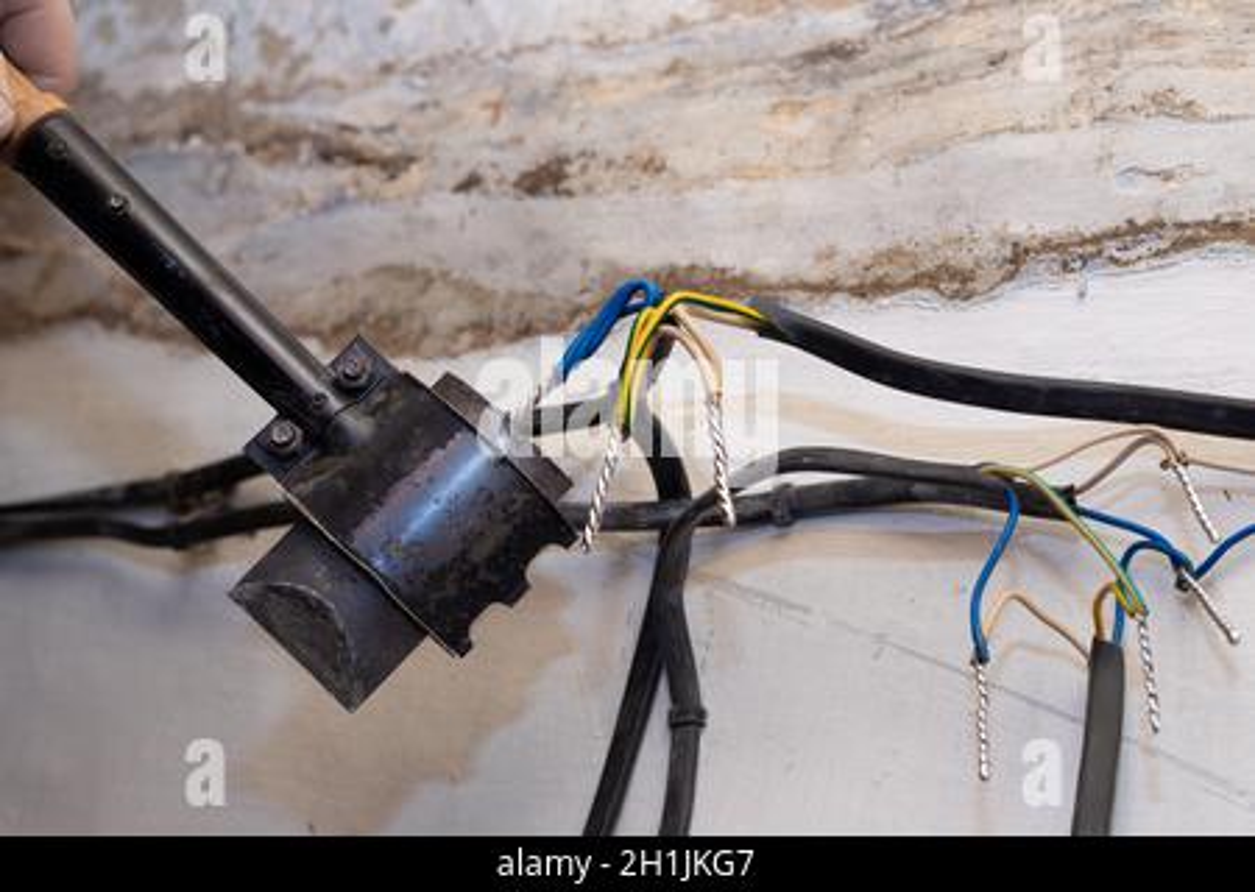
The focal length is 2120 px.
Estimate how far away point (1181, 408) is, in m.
0.560
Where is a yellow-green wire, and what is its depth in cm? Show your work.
Pixel: (1083, 533)
Endpoints: (1013, 466), (1147, 611)
Size in pixels = √((1147 − 1013)² + (611 − 466)²) = 197 px
Real size ≈ 5.2 cm
Depth = focal length × real size ÷ size in pixels = 2120 × 5.2 ÷ 197 = 56.0 cm
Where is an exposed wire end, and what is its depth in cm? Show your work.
Pixel: (720, 461)
Endpoints: (712, 394), (729, 525)
Size in pixels = √((729 − 712)² + (525 − 394)²) = 132 px
Real size ≈ 3.4 cm
Depth = focal length × real size ÷ size in pixels = 2120 × 3.4 ÷ 132 = 54.6 cm
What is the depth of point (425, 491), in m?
0.565
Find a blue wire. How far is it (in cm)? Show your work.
Pixel: (988, 572)
Endpoints: (977, 659), (1013, 489)
Size in pixels = √((1013 − 977)² + (659 − 489)²) = 174 px
Real size ≈ 4.7 cm
Depth = focal length × real size ÷ size in pixels = 2120 × 4.7 ÷ 174 = 57.3 cm
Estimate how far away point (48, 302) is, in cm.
77.5
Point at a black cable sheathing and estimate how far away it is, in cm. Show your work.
Pixel: (642, 653)
Endpoints: (609, 832), (665, 430)
Size in pixels = √((665 − 609)² + (832 − 430)²) = 406 px
Real size ≈ 11.9 cm
Depth = focal length × real size ÷ size in pixels = 2120 × 11.9 ÷ 406 = 62.1 cm
